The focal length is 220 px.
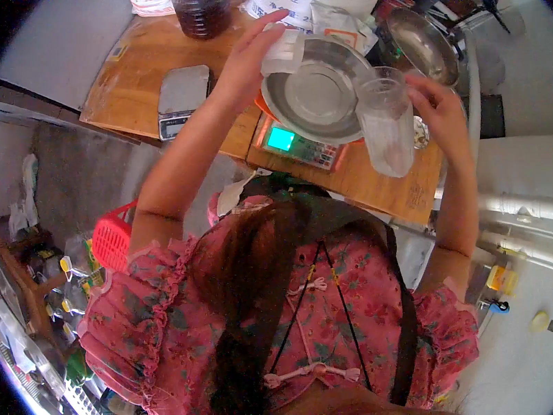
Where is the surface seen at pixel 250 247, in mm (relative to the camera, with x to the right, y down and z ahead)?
(-24, 37, 196)

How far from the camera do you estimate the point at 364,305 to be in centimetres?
19.8

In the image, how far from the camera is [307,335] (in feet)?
0.535

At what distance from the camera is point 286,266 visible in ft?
0.663

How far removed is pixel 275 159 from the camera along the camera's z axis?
1.906 feet

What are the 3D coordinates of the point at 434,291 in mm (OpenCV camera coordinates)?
(186, 100, 188)

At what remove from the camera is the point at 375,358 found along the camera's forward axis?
14.4 cm

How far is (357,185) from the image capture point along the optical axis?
628mm

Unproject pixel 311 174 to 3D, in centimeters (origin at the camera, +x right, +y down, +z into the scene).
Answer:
(10.0, -9.3, 59.8)

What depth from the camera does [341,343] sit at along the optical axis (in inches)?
6.28

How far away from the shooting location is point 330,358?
0.481 ft

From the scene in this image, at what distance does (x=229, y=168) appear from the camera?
4.423 ft
